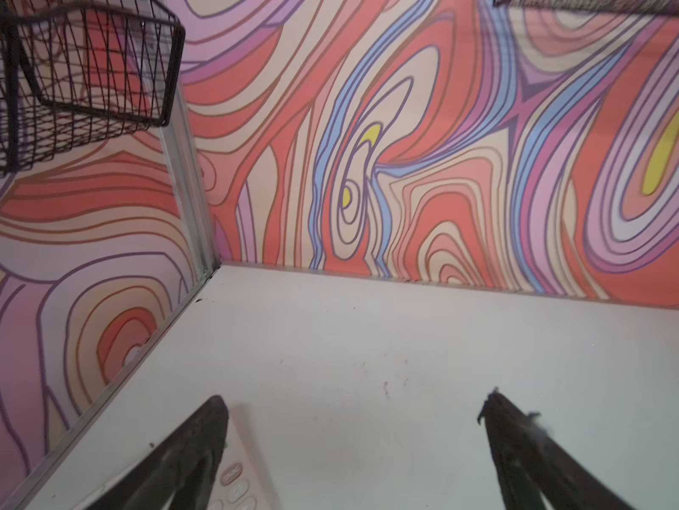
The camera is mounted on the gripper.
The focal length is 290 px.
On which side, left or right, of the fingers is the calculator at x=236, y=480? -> Left.
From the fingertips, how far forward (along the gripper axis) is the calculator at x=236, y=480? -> 2.7 inches.
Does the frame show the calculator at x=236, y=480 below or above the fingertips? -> Below.
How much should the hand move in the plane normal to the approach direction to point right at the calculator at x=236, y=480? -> Left by 3.9 inches / down by 7.1 inches.
